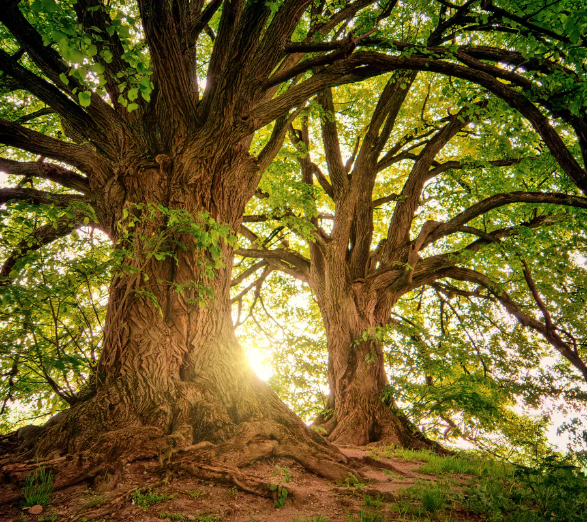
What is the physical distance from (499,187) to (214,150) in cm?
714

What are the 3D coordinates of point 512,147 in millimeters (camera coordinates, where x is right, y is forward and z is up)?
(5010, 8039, 2583)

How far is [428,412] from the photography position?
20.1 feet

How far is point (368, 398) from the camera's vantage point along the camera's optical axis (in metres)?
6.89

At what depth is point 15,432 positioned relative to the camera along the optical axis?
3.49m

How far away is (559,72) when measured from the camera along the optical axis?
3.58m

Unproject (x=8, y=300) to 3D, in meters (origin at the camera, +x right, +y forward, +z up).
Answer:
(-2.09, 2.58, -0.29)

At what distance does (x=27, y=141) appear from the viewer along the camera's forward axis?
4.03 metres

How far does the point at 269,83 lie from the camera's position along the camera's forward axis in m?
4.53

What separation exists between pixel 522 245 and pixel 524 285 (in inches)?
150

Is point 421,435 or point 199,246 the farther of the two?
point 421,435

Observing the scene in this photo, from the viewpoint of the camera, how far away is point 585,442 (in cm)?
342

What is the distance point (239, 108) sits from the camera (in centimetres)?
443

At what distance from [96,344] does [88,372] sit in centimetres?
41

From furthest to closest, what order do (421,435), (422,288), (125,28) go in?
(422,288), (421,435), (125,28)

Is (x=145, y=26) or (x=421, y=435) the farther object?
(x=421, y=435)

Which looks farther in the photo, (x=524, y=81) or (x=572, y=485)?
(x=524, y=81)

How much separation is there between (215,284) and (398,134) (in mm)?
8114

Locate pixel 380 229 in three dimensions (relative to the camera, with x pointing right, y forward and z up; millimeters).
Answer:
(3160, 12781, 1148)

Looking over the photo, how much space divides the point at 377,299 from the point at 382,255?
105 cm

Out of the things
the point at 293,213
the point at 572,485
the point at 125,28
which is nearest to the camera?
the point at 125,28

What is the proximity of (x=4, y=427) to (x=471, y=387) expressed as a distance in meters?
6.44

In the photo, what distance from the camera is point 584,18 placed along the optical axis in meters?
3.16
